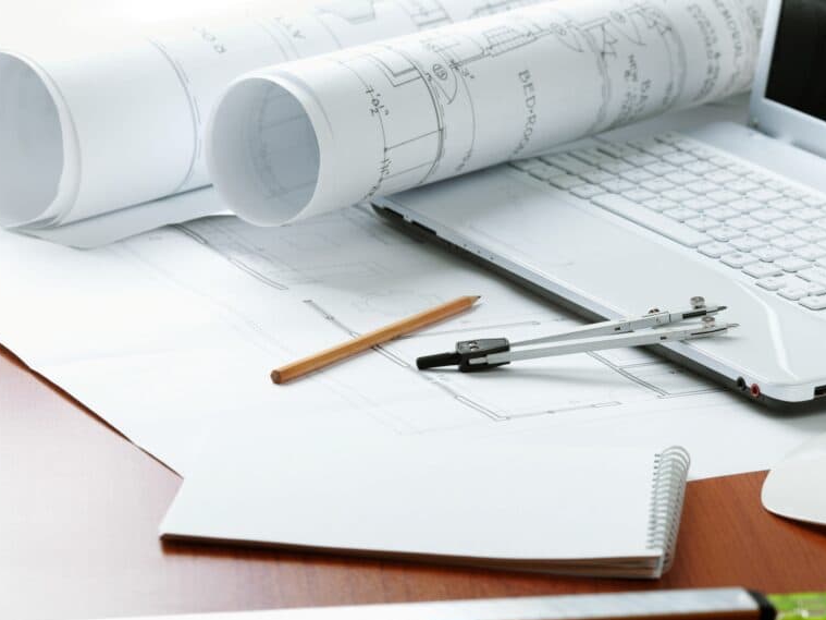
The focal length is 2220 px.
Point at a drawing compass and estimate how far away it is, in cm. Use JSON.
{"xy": [587, 339], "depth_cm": 116.7}
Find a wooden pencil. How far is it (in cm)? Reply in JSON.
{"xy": [370, 339], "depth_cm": 117.4}
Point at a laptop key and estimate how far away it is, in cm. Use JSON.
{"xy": [651, 220], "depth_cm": 129.5}
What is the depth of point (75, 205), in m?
1.297
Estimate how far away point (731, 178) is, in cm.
136.6
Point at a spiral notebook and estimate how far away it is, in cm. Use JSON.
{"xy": [451, 507], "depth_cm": 101.9}
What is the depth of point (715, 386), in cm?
115.0
